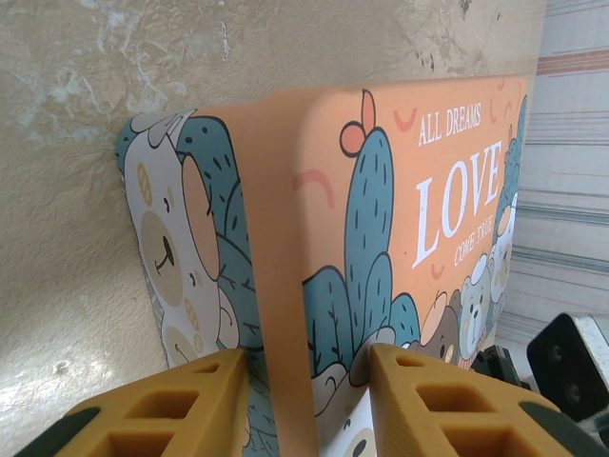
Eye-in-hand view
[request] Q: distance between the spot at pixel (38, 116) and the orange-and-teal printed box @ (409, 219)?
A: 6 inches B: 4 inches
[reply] B
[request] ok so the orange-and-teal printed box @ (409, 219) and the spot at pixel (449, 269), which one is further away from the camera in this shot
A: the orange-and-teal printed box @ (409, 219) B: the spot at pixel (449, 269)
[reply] B
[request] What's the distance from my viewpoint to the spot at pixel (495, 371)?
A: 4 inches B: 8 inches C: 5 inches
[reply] B
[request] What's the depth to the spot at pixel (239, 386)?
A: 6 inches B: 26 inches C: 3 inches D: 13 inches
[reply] C
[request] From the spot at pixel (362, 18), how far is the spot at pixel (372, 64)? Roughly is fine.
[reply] 1 inch.
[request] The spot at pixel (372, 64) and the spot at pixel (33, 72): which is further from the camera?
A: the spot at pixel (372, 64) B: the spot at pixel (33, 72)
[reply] A
